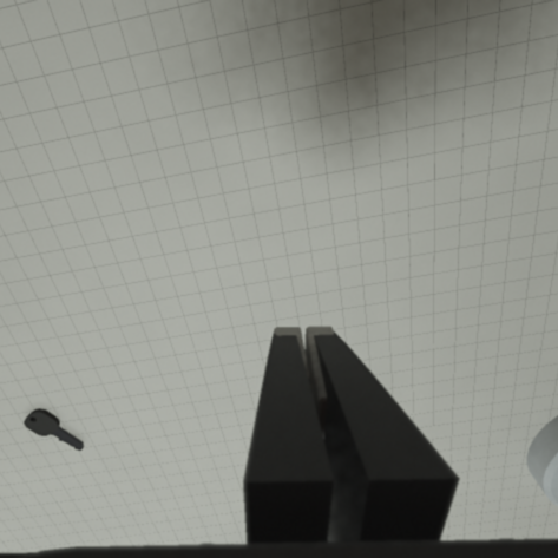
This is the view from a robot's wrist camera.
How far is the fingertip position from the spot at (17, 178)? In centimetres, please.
15.8cm.
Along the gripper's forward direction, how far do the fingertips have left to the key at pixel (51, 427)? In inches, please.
3.6in.
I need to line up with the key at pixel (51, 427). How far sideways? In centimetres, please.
Left: 14.4cm.
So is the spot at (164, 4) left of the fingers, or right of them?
Left.
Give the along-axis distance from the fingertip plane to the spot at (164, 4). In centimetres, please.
9.5cm.
